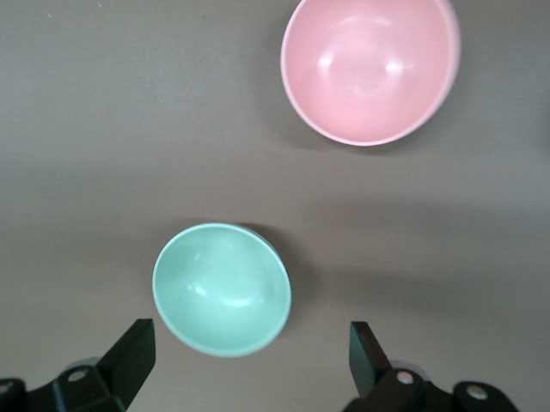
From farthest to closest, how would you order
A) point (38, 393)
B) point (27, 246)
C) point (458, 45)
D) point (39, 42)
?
point (27, 246), point (39, 42), point (458, 45), point (38, 393)

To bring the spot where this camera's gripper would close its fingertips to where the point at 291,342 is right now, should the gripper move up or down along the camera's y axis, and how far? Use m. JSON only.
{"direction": "down", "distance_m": 0.093}

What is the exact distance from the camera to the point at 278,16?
30.9 centimetres

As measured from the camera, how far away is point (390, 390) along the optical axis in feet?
0.323

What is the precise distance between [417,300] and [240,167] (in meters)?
0.230

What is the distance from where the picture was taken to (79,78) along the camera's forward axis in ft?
1.130

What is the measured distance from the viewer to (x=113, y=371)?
0.113 meters

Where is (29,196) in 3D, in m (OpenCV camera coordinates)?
(-0.284, -0.012, 0.378)

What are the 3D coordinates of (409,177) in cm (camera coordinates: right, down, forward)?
(12.9, -2.9, 32.3)

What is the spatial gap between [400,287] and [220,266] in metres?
0.191

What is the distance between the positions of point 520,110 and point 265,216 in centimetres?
25.8

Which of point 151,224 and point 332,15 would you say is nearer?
point 332,15

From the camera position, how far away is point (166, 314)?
33.1 centimetres

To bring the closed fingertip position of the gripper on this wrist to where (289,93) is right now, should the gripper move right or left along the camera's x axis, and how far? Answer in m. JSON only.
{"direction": "right", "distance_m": 0.020}

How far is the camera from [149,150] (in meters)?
0.350

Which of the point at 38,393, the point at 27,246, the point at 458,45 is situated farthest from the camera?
the point at 27,246

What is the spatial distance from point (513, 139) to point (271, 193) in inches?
9.19

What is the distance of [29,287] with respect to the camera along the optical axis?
40.2 cm

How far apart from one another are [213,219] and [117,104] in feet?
0.513

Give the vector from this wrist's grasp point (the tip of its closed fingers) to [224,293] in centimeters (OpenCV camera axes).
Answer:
(-4.6, 3.4, 19.7)

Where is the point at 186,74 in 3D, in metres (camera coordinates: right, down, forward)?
(-0.091, -0.133, 0.330)

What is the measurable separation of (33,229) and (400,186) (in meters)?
0.415

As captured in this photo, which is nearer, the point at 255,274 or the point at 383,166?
the point at 383,166

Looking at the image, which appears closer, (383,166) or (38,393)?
(38,393)

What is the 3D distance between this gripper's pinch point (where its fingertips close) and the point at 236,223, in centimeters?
19.9

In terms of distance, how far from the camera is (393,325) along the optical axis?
35.4 cm

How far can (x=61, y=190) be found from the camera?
0.372 metres
